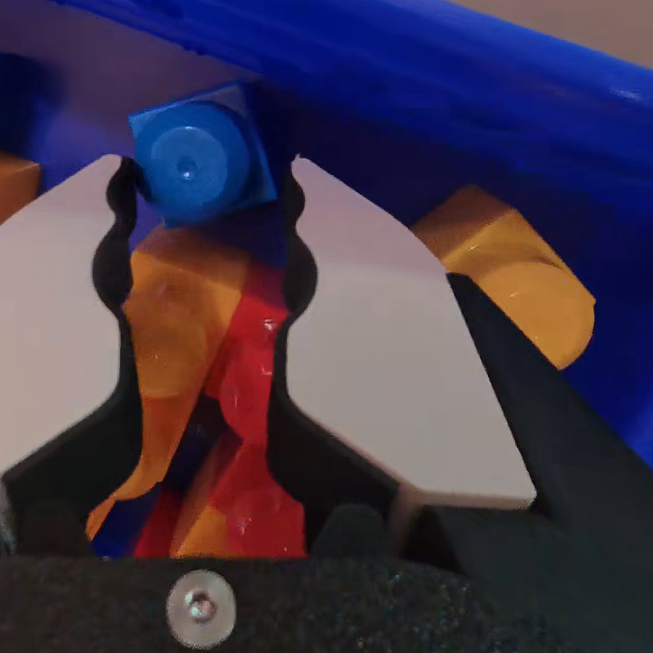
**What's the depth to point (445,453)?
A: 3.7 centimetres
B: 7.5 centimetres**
B

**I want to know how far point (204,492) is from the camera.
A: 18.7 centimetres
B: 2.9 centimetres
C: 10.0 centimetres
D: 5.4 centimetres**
A

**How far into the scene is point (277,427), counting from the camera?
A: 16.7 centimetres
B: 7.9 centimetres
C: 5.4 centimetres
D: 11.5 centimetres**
B

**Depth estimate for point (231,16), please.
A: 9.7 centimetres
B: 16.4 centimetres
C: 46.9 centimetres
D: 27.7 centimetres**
A

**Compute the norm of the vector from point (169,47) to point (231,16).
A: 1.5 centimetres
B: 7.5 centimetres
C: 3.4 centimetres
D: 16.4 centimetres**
B

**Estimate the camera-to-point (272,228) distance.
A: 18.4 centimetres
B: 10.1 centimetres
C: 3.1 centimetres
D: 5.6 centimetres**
A

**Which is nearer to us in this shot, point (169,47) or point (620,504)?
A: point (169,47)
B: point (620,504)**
B

